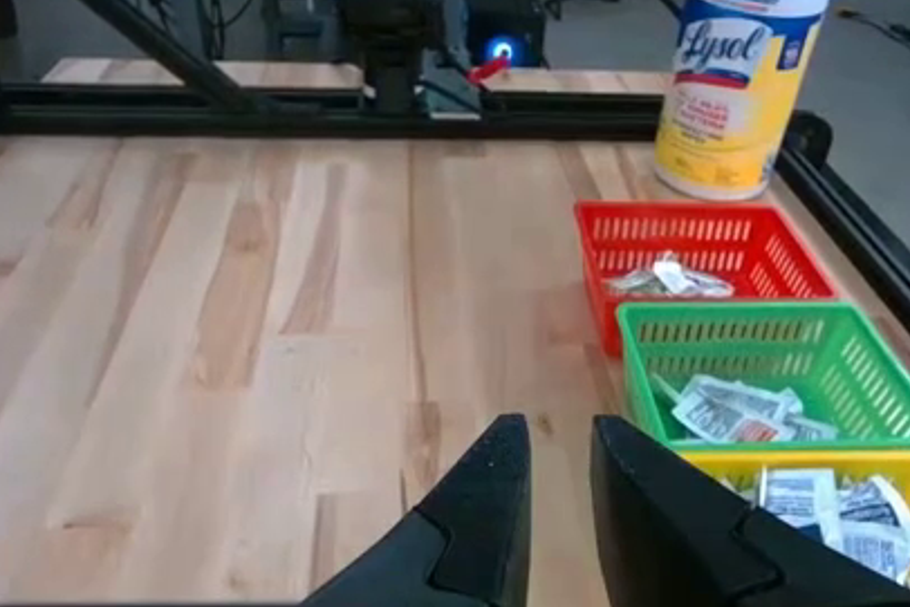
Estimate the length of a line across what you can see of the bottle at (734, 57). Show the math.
Real span ≈ 10.3 cm
Opposite edges: (677, 44), (803, 73)
Span in the image = sqrt((803 - 677)^2 + (73 - 44)^2) = 129 px
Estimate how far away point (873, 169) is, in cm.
278.0
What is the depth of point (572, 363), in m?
0.471
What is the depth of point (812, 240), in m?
0.615
